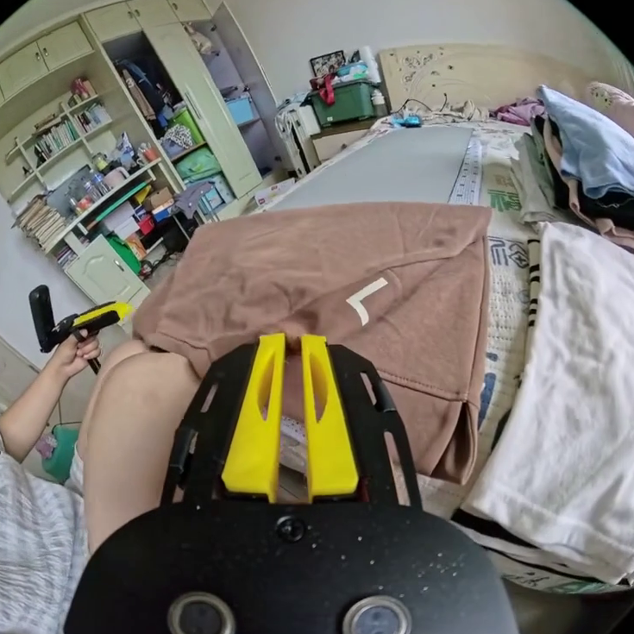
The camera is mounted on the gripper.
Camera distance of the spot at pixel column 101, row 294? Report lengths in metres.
About 1.592 m from the camera.
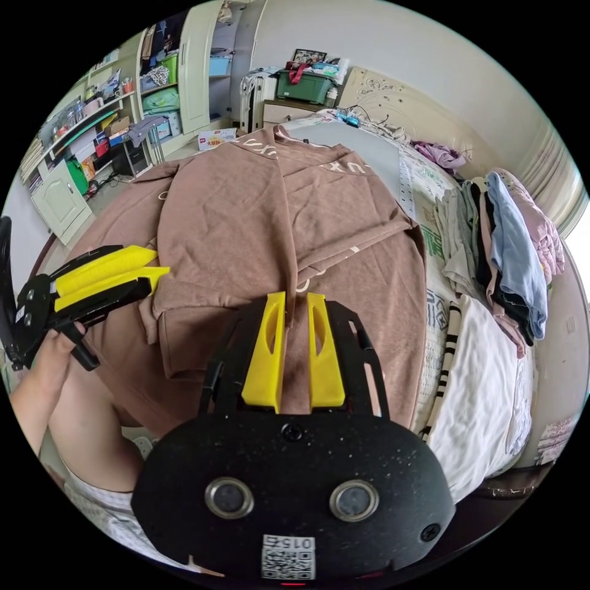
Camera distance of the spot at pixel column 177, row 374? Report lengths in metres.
About 0.133 m from the camera.
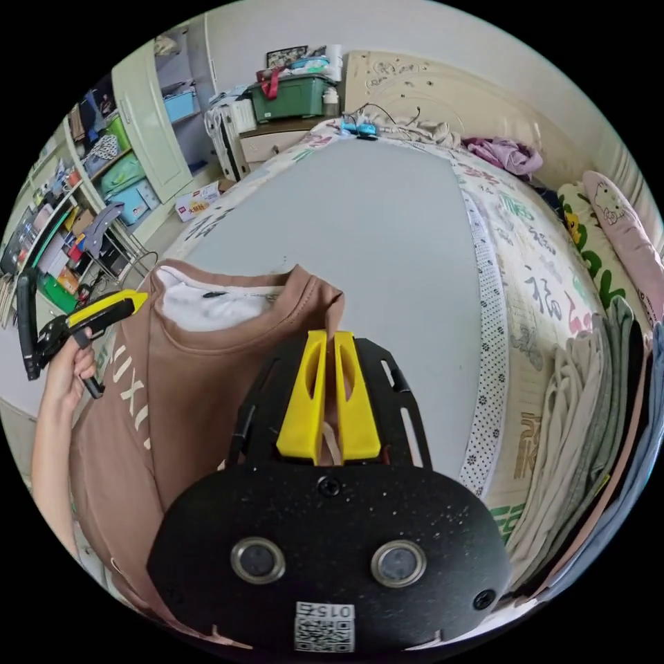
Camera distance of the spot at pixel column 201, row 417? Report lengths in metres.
About 0.175 m from the camera.
